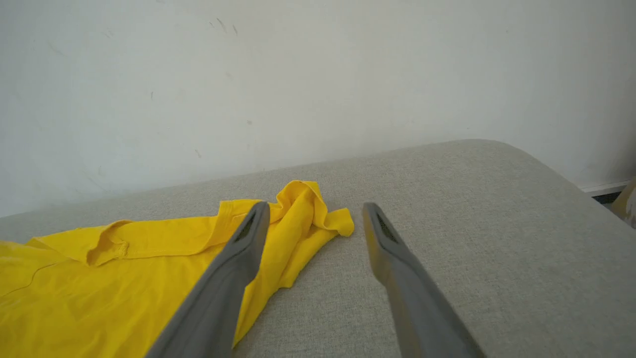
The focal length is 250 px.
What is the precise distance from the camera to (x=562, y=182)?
294mm

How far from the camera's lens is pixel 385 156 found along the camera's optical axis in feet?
1.244

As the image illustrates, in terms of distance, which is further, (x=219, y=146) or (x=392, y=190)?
(x=219, y=146)

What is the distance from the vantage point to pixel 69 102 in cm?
42.2

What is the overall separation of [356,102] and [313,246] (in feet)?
0.996

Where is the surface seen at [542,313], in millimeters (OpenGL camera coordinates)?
(169, -101, -172)

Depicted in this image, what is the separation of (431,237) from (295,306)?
5.63 inches

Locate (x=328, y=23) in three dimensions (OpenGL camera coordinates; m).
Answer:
(0.020, 0.232, -0.365)

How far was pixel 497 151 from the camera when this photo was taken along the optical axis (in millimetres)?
366

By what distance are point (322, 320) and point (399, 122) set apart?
0.392 metres

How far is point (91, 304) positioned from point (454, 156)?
45.6 centimetres

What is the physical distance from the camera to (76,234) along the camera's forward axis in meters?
0.284

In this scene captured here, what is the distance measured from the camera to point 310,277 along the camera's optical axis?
220 millimetres

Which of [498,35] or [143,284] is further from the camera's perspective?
[498,35]

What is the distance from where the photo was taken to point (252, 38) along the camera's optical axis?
37.3 centimetres

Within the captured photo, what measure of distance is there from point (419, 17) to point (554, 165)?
494 mm

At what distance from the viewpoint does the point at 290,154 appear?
0.508 m

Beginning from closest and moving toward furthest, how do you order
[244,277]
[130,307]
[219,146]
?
[244,277]
[130,307]
[219,146]

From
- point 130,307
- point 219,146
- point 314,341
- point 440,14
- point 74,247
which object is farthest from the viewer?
point 219,146

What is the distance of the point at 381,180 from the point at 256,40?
284 mm

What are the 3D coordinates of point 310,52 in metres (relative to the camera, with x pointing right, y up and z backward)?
(-0.007, 0.200, -0.390)

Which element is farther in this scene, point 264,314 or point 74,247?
point 74,247

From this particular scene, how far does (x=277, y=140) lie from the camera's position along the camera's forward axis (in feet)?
1.601
